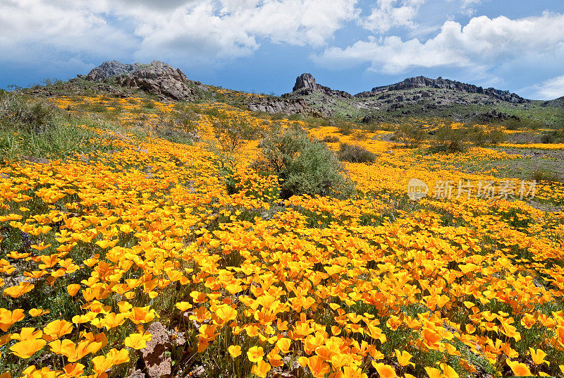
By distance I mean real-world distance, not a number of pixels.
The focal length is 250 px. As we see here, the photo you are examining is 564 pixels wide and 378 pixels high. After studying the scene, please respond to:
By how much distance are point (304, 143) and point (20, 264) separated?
8.30 m

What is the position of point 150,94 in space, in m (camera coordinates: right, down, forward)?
(-25.95, -18.57, 48.91)

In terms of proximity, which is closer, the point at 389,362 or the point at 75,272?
the point at 389,362

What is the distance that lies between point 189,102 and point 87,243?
2036 inches

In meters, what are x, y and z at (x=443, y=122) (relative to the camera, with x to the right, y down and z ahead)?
(38.42, -15.82, 58.84)

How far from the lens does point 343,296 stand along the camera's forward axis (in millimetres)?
2424

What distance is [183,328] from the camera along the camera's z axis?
239cm

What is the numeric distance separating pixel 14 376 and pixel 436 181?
14015 millimetres

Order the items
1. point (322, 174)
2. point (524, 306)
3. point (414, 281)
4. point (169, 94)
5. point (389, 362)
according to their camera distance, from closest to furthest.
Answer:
point (389, 362) → point (524, 306) → point (414, 281) → point (322, 174) → point (169, 94)

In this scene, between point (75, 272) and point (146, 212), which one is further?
point (146, 212)

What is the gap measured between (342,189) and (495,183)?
29.2 ft

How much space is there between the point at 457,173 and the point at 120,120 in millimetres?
24923

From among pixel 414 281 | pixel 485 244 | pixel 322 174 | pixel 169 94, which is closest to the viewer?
pixel 414 281

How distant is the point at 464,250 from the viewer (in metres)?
4.01

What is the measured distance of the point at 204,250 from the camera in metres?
3.11

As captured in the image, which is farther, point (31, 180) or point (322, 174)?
point (322, 174)

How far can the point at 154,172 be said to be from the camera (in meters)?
7.95

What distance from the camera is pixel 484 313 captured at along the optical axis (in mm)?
2207

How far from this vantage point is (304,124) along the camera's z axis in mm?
40281

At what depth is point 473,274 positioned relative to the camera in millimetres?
3514

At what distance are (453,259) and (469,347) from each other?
1446 mm

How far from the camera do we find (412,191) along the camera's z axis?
998 centimetres

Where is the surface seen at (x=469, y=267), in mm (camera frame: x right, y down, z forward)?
(2258, 948, 2990)
